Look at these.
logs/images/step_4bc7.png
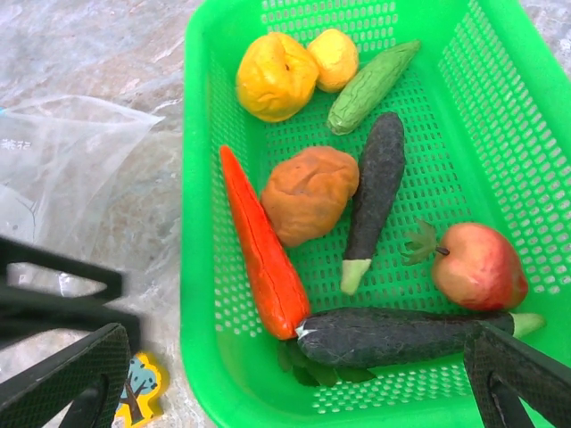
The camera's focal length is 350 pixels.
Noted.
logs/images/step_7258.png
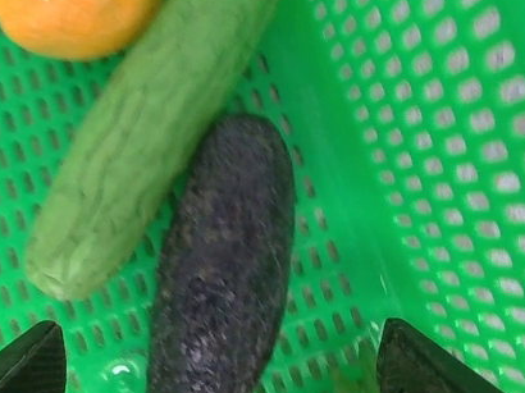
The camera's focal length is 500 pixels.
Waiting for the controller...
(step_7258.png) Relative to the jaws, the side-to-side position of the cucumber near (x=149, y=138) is 2.1 centimetres left.
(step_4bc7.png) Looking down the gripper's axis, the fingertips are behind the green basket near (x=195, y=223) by 12.3 centimetres.
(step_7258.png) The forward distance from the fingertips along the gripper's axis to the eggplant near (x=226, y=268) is 4.0 centimetres.
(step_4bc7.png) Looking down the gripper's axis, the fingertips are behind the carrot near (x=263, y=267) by 13.5 centimetres.
